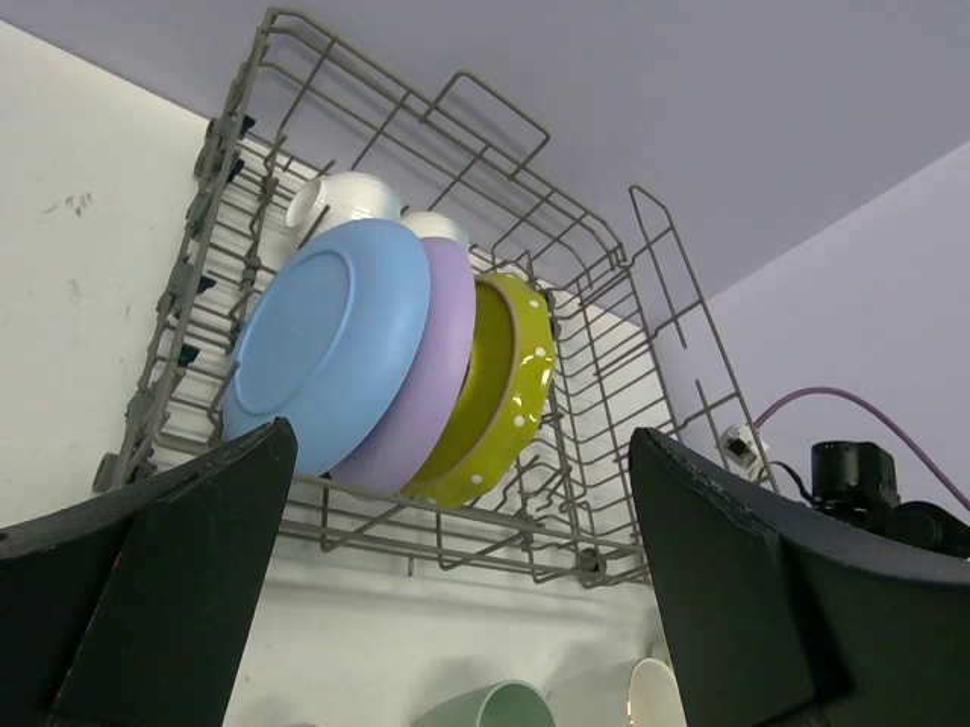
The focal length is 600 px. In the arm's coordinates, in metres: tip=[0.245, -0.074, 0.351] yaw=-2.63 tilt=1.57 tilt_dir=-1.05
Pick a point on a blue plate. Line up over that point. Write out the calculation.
Blue plate: at (326, 356)
Spot straight below the gripper: (105, 671)
Offset right in the image ≈ 0.021 m
Offset up in the image ≈ 0.143 m
Image right, in the arm's axes = (cos(yaw), sin(yaw)) = (cos(-2.63), sin(-2.63)) = (-0.872, -0.490)
Image up, in the arm's axes = (-sin(yaw), cos(yaw)) = (0.490, -0.872)
Move = offset right · image right + offset up · image up = 0.021 · (-0.872, -0.490) + 0.143 · (0.490, -0.872) = (0.052, -0.135) m
Target = tip + move = (0.245, -0.074) + (0.052, -0.135) = (0.297, -0.209) m
Length of the move = √(0.052² + (-0.135)²) = 0.145 m
Lined up to begin with (within 0.02 m)? 0.145 ≥ 0.02, so no
